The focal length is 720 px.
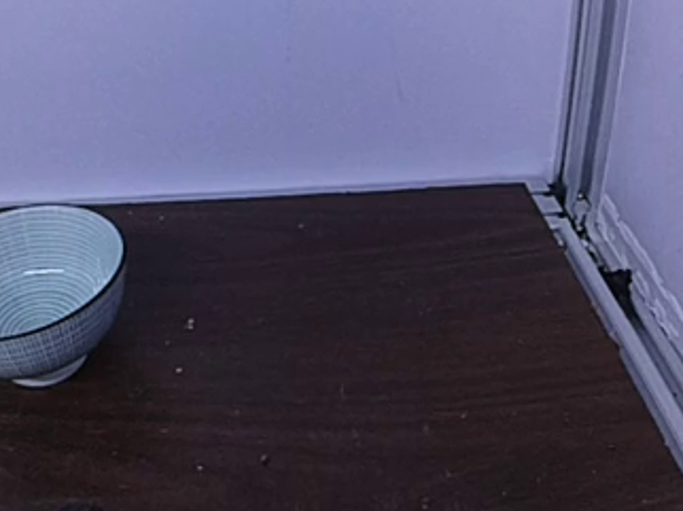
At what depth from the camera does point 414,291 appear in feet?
1.32

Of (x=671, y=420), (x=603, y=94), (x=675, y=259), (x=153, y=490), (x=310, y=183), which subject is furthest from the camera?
(x=310, y=183)

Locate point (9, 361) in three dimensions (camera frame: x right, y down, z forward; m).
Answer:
(-0.144, 0.048, 0.289)

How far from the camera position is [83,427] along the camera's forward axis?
31.9cm

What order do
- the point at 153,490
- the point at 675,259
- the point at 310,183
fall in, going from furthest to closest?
the point at 310,183 → the point at 675,259 → the point at 153,490

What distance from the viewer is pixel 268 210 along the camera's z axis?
473 mm

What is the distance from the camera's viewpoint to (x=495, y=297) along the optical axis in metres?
0.39

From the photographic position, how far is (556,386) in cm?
33.4

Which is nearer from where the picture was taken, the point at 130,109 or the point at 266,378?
the point at 266,378

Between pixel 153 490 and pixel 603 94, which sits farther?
pixel 603 94

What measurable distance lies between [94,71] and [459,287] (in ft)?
0.92

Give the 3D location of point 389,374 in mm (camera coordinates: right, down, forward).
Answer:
(23, 58, 347)

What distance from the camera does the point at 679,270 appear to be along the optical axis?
1.333 feet

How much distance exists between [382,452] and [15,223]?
223 millimetres

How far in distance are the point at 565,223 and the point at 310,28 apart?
0.710ft

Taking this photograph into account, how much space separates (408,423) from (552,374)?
77mm

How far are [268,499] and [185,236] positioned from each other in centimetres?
20.9

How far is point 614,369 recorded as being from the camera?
340 millimetres

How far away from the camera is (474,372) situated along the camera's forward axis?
1.136ft

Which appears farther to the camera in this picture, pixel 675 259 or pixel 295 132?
pixel 295 132

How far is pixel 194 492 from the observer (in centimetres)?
29.0

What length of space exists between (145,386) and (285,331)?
79 millimetres

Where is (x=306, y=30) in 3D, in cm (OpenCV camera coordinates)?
(-2.4, -14.6, 45.5)
